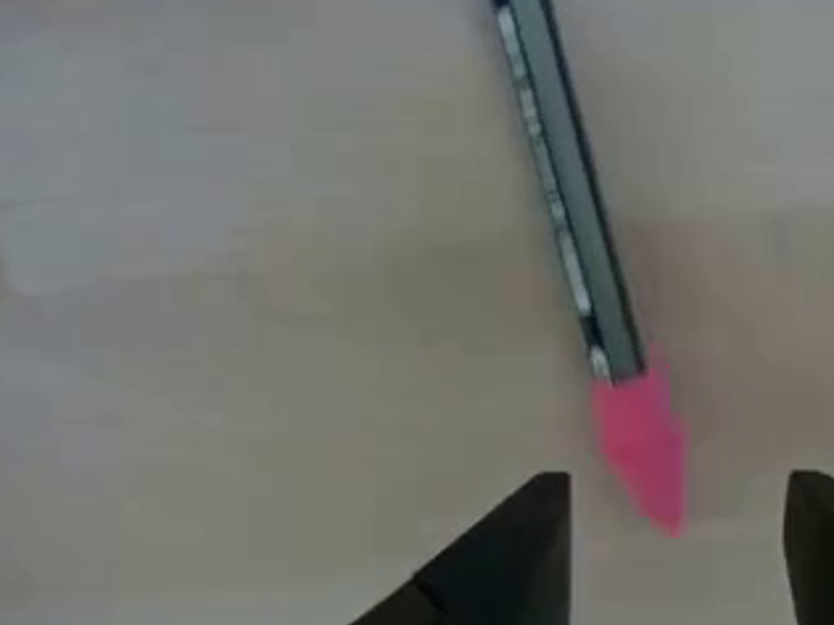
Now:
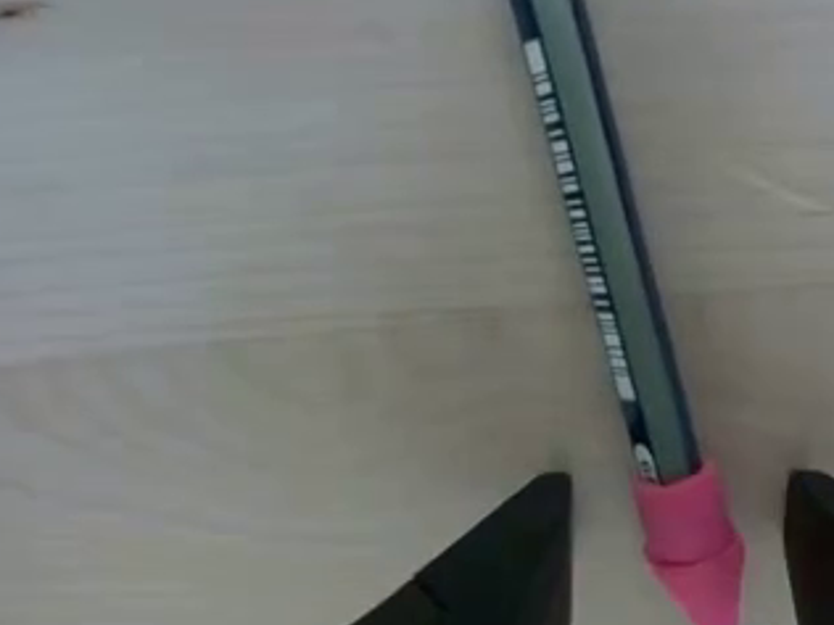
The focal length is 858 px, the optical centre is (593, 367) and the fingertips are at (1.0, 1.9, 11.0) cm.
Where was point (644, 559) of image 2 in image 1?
[598, 450]
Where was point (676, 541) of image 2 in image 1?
[627, 432]
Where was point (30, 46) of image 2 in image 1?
[70, 17]
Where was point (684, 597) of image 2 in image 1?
[634, 476]
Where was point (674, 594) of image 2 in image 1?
[625, 483]
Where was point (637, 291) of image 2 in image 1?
[589, 218]
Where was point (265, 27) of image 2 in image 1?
[276, 1]
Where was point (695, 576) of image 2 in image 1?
[644, 467]
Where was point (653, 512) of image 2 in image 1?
[607, 408]
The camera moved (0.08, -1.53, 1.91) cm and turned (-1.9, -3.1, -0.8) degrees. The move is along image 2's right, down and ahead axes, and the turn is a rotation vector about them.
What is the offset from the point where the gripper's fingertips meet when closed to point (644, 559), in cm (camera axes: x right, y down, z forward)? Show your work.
Same point in image 1: (598, 450)
Lens distortion: small
Without the rotation = (598, 450) rotated by (1.9, 3.1, 0.8) degrees = (643, 422)
Parallax in y = 422 − 559 = -137 px
Pixels from centre = 422 − 367 = 55 px
Depth = (focal length × move down − pixels from centre × move ahead) ÷ parallax = (858 × (-1.53) − 55 × 1.91) ÷ (-137) = (-1312.74 − 105.05) ÷ (-137) = -1417.79 ÷ (-137) = 10.3 cm
Right of the camera = (x − centre x) × depth ÷ focal length = (644 − 593) × 10.3 ÷ 858 = 0.6 cm
Down from the camera = (y − centre y) × depth ÷ focal length = (559 − 367) × 10.3 ÷ 858 = 2.3 cm
Offset = (right, down, depth) − fingertips = (0.6, 2.3, 10.3) − (1.0, 1.9, 11.0) = (-0.4, 0.4, -0.7) cm
Between the fingers? yes
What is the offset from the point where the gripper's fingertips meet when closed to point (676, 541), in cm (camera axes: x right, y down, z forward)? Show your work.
Same point in image 1: (627, 432)
Lens distortion: small
Without the rotation = (627, 432) rotated by (1.9, 3.1, 0.8) degrees = (673, 404)
Parallax in y = 404 − 541 = -137 px
Pixels from centre = 404 − 367 = 37 px
Depth = (focal length × move down − pixels from centre × move ahead) ÷ parallax = (858 × (-1.53) − 37 × 1.91) ÷ (-137) = (-1312.74 − 70.67) ÷ (-137) = -1383.41 ÷ (-137) = 10.1 cm
Right of the camera = (x − centre x) × depth ÷ focal length = (676 − 593) × 10.1 ÷ 858 = 1.0 cm
Down from the camera = (y − centre y) × depth ÷ focal length = (541 − 367) × 10.1 ÷ 858 = 2.0 cm
Offset = (right, down, depth) − fingertips = (1.0, 2.0, 10.1) − (1.0, 1.9, 11.0) = (0.0, 0.1, -0.9) cm
Between the fingers? yes
